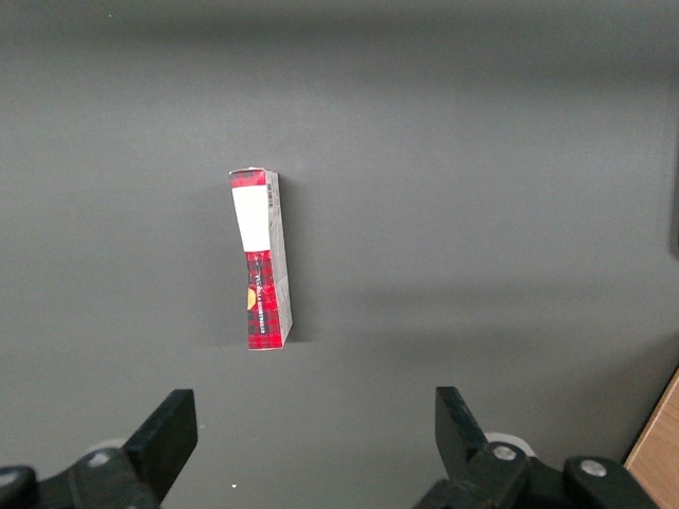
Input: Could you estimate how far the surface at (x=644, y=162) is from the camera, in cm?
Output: 51.9 centimeters
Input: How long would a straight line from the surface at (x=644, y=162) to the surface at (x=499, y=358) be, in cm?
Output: 31.2 centimeters
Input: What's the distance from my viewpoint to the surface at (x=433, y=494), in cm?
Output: 8.1 centimeters
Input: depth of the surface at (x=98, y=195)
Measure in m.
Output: 0.522 meters
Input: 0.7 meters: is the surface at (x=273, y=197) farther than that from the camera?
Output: no
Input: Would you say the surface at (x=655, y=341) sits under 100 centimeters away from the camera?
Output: yes
